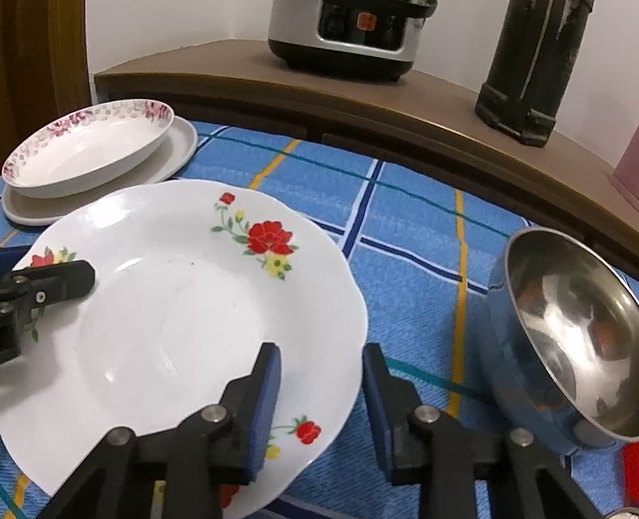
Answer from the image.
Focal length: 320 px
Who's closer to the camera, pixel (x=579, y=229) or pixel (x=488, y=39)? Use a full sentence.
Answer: Between pixel (x=579, y=229) and pixel (x=488, y=39), the lens is nearest to pixel (x=579, y=229).
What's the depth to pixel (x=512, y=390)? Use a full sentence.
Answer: Relative to the camera, pixel (x=512, y=390) sits at a depth of 10.1 centimetres.
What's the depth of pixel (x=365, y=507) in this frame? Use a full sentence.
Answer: Seen from the camera, pixel (x=365, y=507) lies at a depth of 9.4 centimetres.
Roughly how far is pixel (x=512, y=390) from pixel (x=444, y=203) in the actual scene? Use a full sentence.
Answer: The straight-line distance between pixel (x=512, y=390) and pixel (x=444, y=203) is 18.1 centimetres.
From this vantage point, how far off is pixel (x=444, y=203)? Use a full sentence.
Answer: The photo places pixel (x=444, y=203) at a depth of 25.1 centimetres.
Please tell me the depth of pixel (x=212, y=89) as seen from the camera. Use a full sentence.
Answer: Along the camera's viewing axis, pixel (x=212, y=89) is 31.8 centimetres out.
